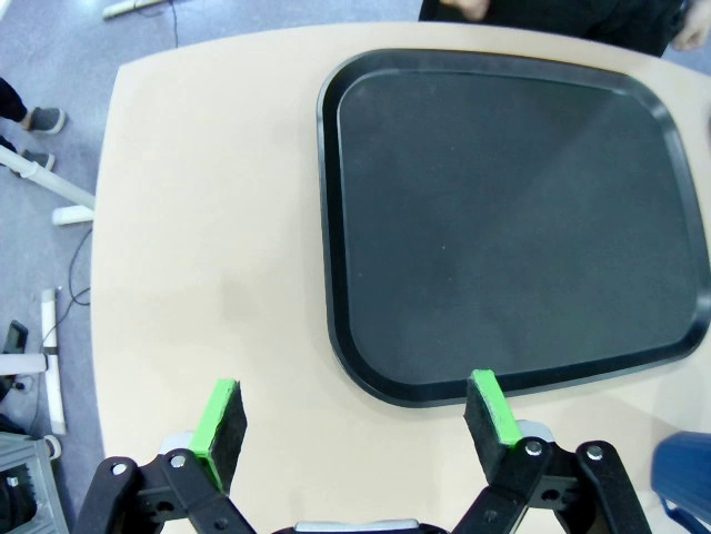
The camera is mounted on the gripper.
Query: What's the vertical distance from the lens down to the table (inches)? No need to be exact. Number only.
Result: 11
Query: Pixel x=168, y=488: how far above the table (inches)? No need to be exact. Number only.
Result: 7
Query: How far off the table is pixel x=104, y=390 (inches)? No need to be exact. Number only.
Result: 0
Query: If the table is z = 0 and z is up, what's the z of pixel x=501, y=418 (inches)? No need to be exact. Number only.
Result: 6
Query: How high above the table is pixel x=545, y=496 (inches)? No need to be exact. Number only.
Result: 7
